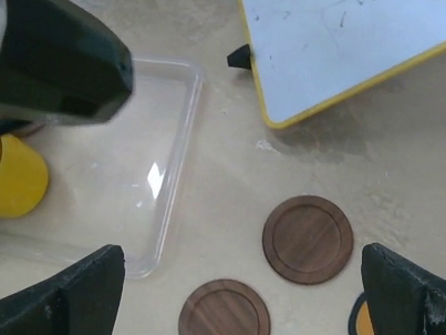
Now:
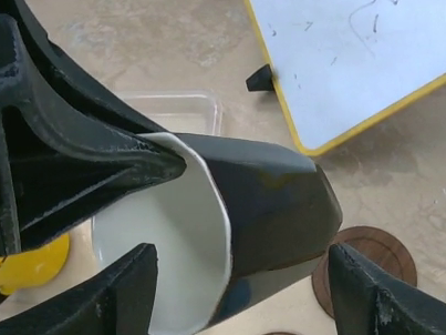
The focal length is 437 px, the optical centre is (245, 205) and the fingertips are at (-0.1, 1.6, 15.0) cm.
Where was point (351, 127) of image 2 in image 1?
[313, 105]
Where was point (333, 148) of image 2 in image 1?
[295, 123]
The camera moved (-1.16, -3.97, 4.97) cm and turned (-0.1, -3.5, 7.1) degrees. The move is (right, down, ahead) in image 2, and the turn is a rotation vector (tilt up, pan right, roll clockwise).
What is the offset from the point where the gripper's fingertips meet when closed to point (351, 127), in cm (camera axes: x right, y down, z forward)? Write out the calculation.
In image 1: (313, 105)
Lens distortion: small
With the camera's turn undone = (313, 105) rotated by (0.1, 3.5, -7.1) degrees = (327, 94)
Parallax in y = 94 - 127 = -33 px
Pixels from centre = 94 - 205 = -111 px
Depth = (focal length × move down - pixels from centre × move ahead) / parallax = (437 × (-3.97) - (-111) × 4.97) / (-33) = (-1734.89 - (-551.67)) / (-33) = -1183.22 / (-33) = 35.9 cm
Right of the camera = (x - centre x) × depth / focal length = (351 - 245) × 35.9 / 437 = 8.7 cm
Down from the camera = (y - centre y) × depth / focal length = (127 - 205) × 35.9 / 437 = -6.4 cm
From the fingertips = (right, down, depth) - fingertips = (8.7, -6.4, 35.9) - (-0.1, 1.6, 15.0) = (8.8, -8.0, 20.9) cm
Between the fingers? no
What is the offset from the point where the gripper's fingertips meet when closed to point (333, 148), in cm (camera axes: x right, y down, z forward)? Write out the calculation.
In image 1: (295, 123)
Lens distortion: small
With the camera's turn undone = (295, 123) rotated by (0.1, 3.5, -7.1) degrees = (312, 114)
Parallax in y = 114 - 148 = -34 px
Pixels from centre = 114 - 205 = -91 px
Depth = (focal length × move down - pixels from centre × move ahead) / parallax = (437 × (-3.97) - (-91) × 4.97) / (-34) = (-1734.89 - (-452.27)) / (-34) = -1282.62 / (-34) = 37.7 cm
Right of the camera = (x - centre x) × depth / focal length = (333 - 245) × 37.7 / 437 = 7.6 cm
Down from the camera = (y - centre y) × depth / focal length = (148 - 205) × 37.7 / 437 = -4.9 cm
From the fingertips = (right, down, depth) - fingertips = (7.6, -4.9, 37.7) - (-0.1, 1.6, 15.0) = (7.7, -6.5, 22.7) cm
Between the fingers? no
